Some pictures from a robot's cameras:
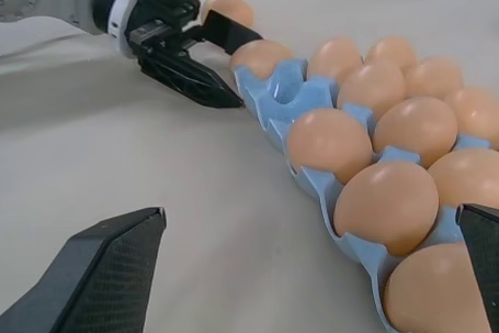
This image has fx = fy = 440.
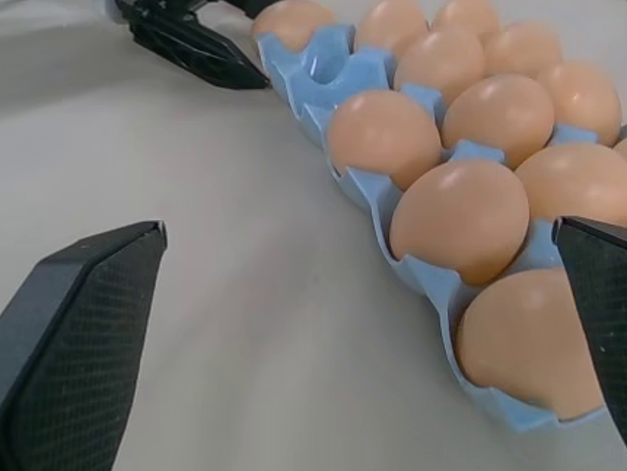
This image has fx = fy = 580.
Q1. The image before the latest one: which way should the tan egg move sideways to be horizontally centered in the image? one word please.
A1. Left

